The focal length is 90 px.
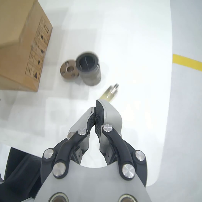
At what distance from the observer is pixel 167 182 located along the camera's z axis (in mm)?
721

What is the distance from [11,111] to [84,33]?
0.342 m

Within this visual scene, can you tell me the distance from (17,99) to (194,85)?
48.85 inches

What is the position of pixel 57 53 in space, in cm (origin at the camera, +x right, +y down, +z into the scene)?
(-13.9, -14.9, 29.1)

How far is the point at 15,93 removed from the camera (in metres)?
0.283

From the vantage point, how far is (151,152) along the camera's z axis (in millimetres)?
220

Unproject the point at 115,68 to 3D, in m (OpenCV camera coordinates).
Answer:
(0.041, -0.086, 0.264)

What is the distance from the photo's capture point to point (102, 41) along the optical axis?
0.283 meters

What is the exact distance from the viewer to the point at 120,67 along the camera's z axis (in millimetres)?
264

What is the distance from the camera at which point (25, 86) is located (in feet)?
0.767

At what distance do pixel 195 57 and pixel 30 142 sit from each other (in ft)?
4.601

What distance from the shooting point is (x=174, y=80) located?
0.866 m

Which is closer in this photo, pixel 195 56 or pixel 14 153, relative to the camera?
pixel 14 153

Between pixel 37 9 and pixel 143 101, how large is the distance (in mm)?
378

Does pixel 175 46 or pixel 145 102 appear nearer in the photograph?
pixel 145 102

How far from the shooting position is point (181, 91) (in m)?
0.843

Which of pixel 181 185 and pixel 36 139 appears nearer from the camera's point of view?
pixel 36 139
